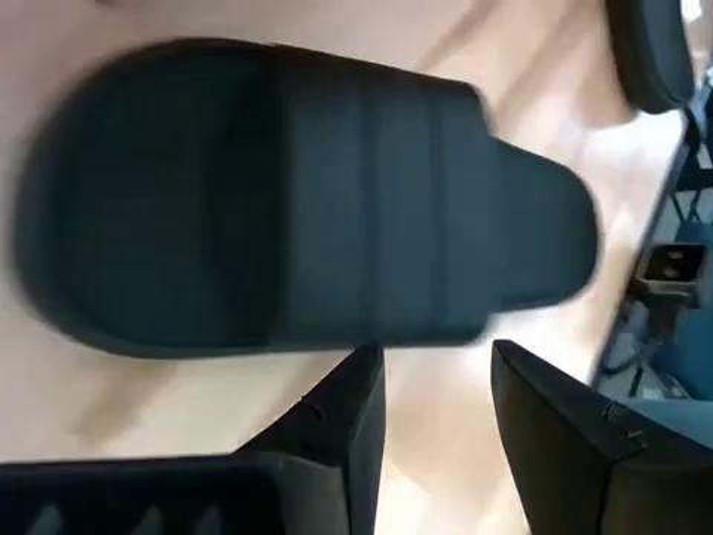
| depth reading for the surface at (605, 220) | 13 inches |
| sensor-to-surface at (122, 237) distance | 6 inches |
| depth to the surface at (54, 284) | 5 inches |
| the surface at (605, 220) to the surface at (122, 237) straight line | 13 inches |
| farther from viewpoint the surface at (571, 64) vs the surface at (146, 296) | the surface at (571, 64) |
